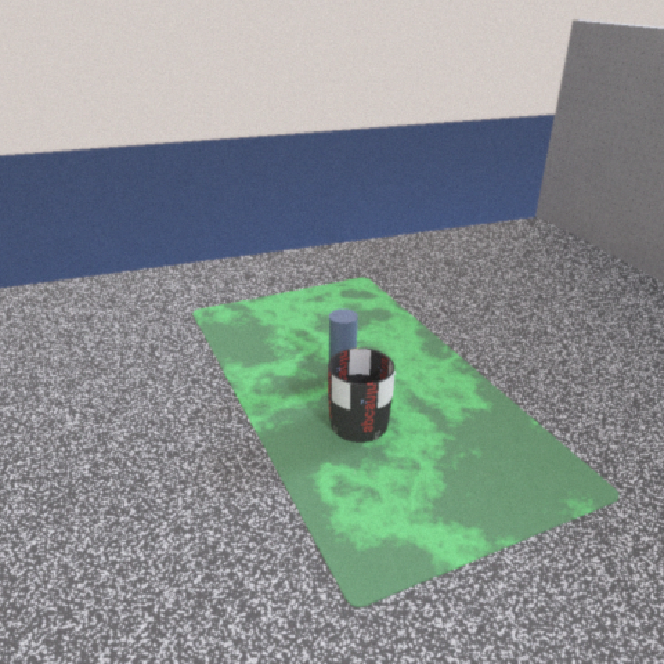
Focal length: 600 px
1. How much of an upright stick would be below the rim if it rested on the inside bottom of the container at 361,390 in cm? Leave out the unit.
7.0
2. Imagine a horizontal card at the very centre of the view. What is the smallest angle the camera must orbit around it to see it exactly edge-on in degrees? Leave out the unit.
31
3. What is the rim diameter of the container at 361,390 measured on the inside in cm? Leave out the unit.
6.0
